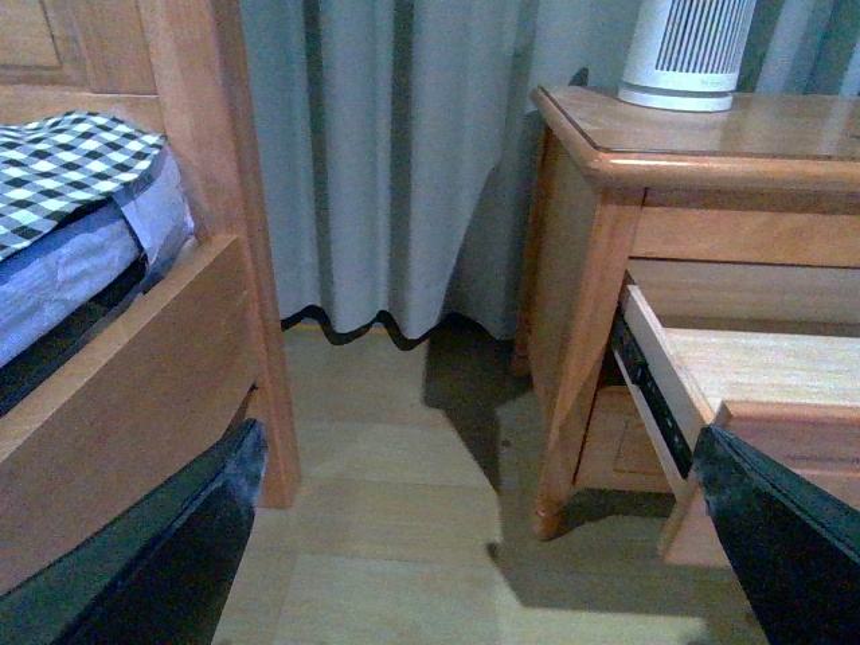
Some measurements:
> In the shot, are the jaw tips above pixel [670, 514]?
Yes.
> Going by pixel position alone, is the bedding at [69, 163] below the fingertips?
No.
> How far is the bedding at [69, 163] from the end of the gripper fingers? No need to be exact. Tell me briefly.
39 cm from the fingertips.
